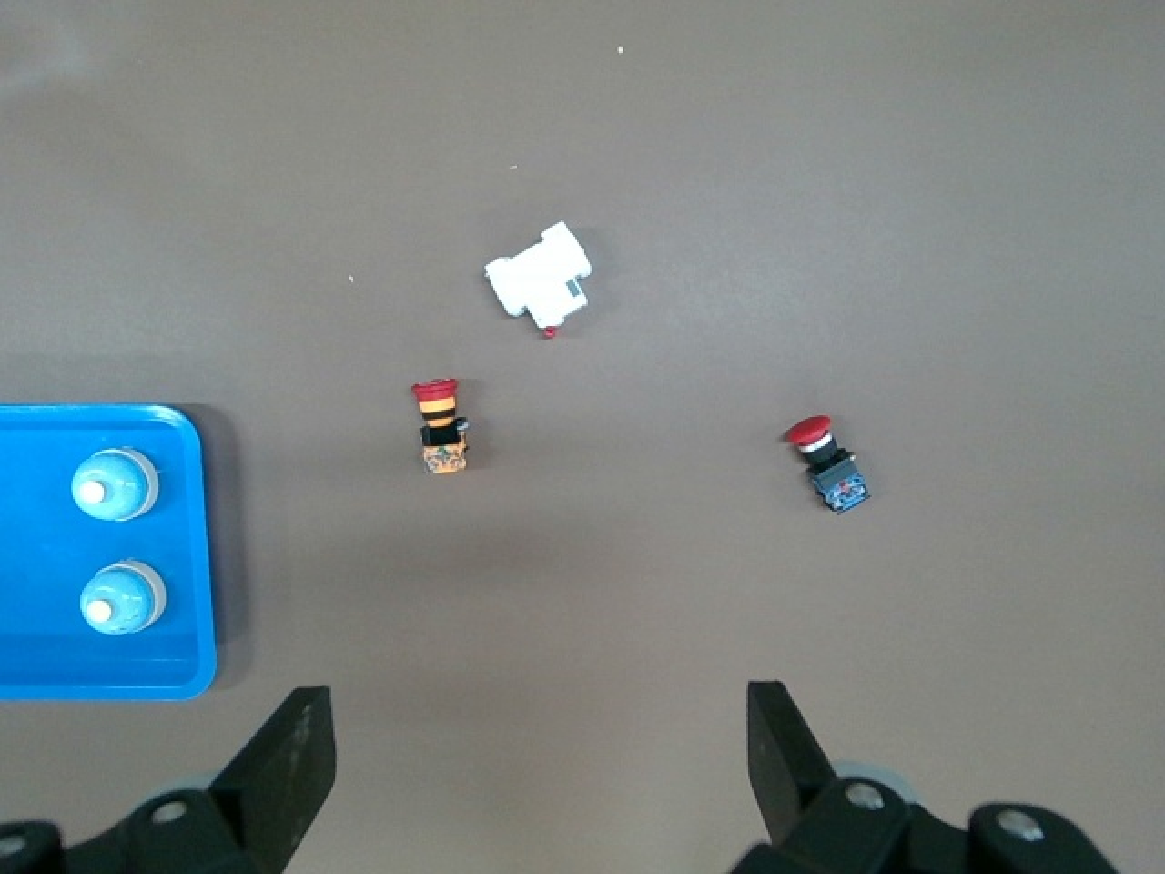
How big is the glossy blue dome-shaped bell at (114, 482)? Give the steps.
True span ≈ 5.9 cm
Edges: (114, 450), (114, 519)
Span in pixels = 519 - 450 = 69 px
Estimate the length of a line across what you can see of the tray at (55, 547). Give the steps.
True span ≈ 26.3 cm
Edges: (108, 405), (108, 698)
Span in pixels = 698 - 405 = 293 px
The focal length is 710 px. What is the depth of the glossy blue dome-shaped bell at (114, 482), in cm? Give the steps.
Distance = focal length × true span / span in pixels = 710 × 5.9 / 69 = 60.7 cm
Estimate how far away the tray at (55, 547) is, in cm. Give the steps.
Distance = focal length × true span / span in pixels = 710 × 26.3 / 293 = 63.7 cm
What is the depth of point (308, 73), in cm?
58.1
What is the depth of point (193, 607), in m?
0.64
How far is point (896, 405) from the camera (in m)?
0.60
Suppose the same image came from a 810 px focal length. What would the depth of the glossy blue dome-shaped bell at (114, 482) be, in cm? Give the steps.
Distance = focal length × true span / span in pixels = 810 × 5.9 / 69 = 69.3 cm
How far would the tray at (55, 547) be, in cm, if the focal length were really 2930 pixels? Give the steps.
Distance = focal length × true span / span in pixels = 2930 × 26.3 / 293 = 263.0 cm
